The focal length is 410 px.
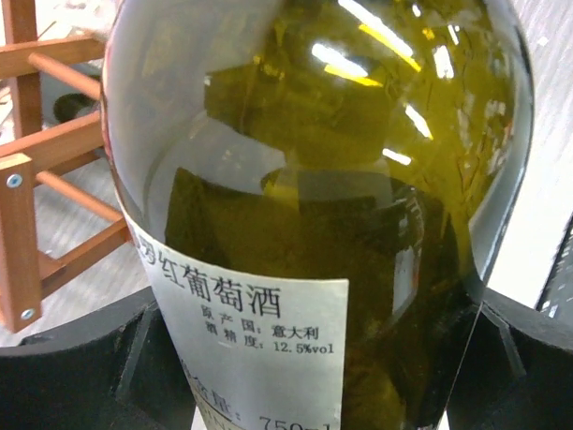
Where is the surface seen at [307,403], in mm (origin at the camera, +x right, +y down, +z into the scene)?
(4, 32, 69)

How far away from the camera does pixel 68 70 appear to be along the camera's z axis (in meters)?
0.313

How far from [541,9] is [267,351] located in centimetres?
55.2

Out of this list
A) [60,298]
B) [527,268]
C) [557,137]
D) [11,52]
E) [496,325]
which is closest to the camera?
[496,325]

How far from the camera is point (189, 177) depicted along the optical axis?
0.056 metres

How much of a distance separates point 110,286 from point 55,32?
261 mm

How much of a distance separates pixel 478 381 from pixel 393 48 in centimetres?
7.5

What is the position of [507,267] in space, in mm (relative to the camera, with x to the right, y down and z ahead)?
(221, 52, 383)

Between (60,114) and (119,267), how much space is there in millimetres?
159

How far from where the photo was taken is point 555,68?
0.424 meters

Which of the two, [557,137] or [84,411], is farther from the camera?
[557,137]

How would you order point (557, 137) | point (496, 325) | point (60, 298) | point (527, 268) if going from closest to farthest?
point (496, 325), point (527, 268), point (557, 137), point (60, 298)

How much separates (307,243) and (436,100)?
0.085ft

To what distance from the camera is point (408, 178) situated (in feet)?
0.168

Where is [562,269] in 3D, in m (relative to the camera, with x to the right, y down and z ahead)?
(0.273, 0.054, 0.373)

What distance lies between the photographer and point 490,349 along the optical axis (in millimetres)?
81

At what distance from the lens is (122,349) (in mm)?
82

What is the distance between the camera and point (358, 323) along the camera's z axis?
0.058m

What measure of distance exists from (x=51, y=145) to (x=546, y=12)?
519 mm

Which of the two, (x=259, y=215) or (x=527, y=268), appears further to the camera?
(x=527, y=268)

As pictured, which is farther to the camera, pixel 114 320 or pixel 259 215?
pixel 114 320

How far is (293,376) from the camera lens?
0.065m

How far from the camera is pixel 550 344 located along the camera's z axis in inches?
2.52
